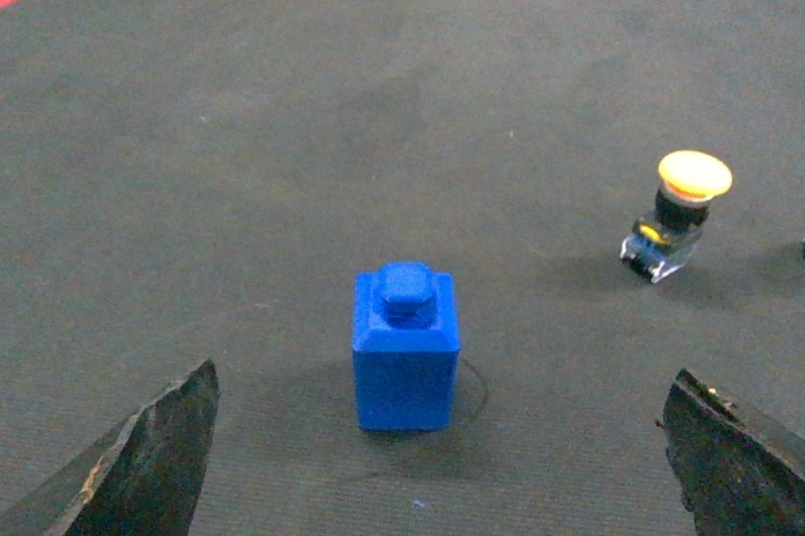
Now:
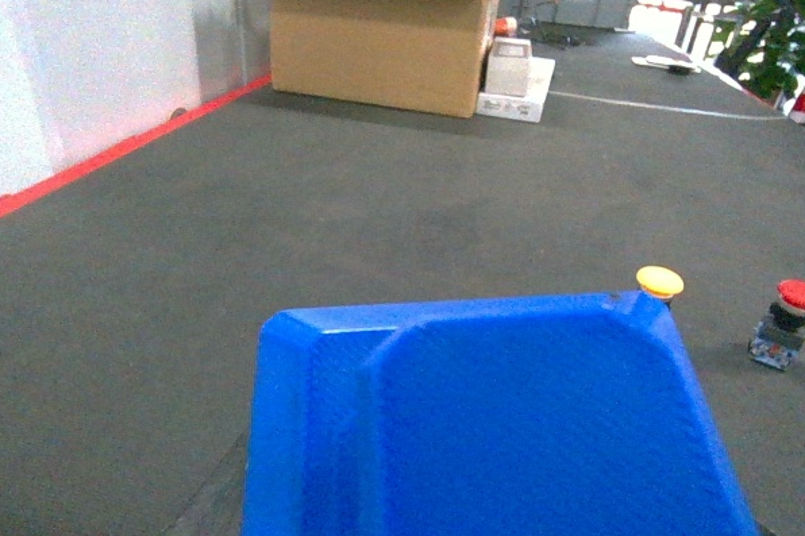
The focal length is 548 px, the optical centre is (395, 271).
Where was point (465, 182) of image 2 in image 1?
[403, 45]
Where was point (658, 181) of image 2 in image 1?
[651, 21]
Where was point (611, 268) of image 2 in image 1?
[604, 147]
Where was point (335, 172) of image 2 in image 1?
[227, 47]
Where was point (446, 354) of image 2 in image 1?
moved
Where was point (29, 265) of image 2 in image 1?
out of view
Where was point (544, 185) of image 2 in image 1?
[508, 39]
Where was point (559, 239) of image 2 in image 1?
[533, 114]
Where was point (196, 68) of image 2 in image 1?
out of view
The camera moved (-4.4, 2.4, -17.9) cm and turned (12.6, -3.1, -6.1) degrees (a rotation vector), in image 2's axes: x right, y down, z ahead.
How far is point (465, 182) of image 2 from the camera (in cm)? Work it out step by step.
In image 1: (403, 45)
Lens distortion: small
With the camera's turn undone = (403, 45) rotated by (-12.6, 3.1, 6.1) degrees = (448, 179)
Shift in x = 448 − 465 = -17 px
Pixels from centre = 448 − 395 = 53 px
Depth = (focal length × move right − pixels from centre × move ahead) ÷ shift = (548 × (-4.4) − 53 × (-17.9)) ÷ (-17) = (-2411.2 − (-948.7)) ÷ (-17) = -1462.5 ÷ (-17) = 86.0 cm
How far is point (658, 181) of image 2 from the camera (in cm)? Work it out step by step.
In image 1: (651, 21)
Lens distortion: small
With the camera's turn undone = (651, 21) rotated by (-12.6, 3.1, 6.1) degrees = (688, 179)
Shift in x = 688 − 658 = 30 px
Pixels from centre = 688 − 395 = 293 px
Depth = (focal length × move right − pixels from centre × move ahead) ÷ shift = (548 × (-4.4) − 293 × (-17.9)) ÷ 30 = (-2411.2 − (-5244.7)) ÷ 30 = 2833.5 ÷ 30 = 94.5 cm
